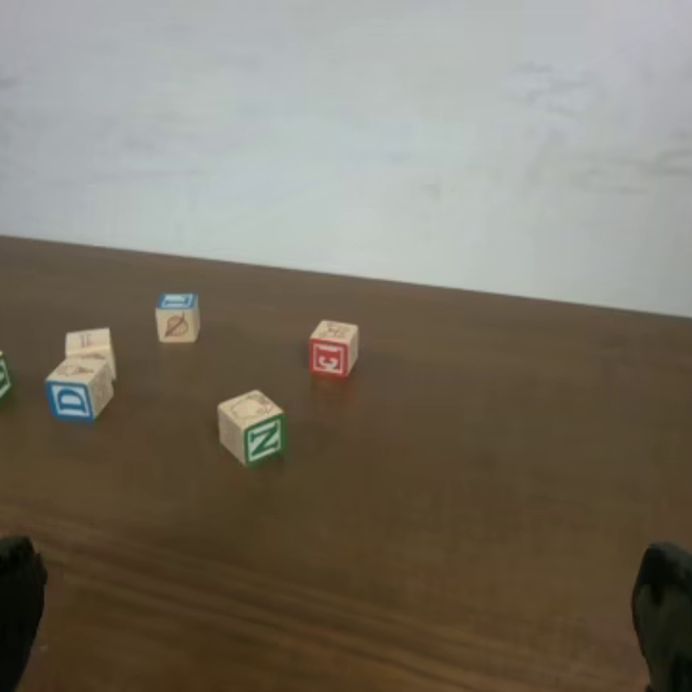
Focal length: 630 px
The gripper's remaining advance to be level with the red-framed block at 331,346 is 35 centimetres.
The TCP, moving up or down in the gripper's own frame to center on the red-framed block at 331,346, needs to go 12 centimetres down.
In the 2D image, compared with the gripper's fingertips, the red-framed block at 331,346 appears higher.
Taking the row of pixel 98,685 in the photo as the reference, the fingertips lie above it.
